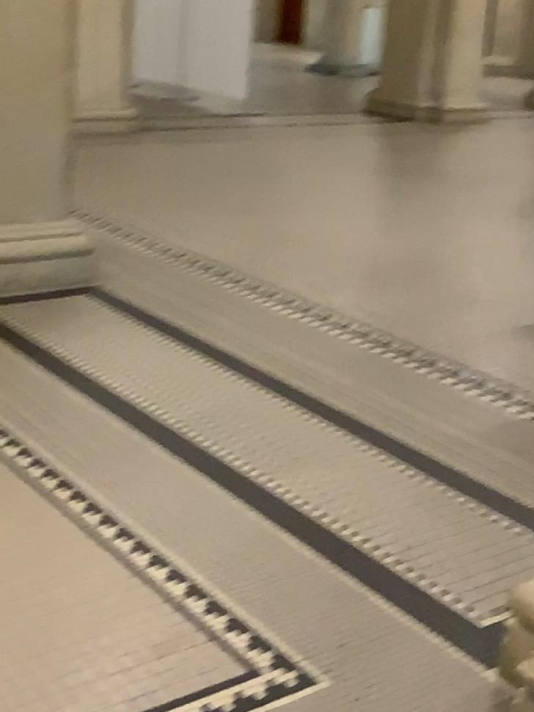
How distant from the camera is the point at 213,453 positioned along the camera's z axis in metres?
3.54

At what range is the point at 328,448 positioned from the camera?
12.0ft

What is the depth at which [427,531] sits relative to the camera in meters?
3.17

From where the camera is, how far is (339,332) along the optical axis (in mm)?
4741

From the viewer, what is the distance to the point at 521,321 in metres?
4.89

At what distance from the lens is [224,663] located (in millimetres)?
2535

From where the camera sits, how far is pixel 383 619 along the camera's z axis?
108 inches
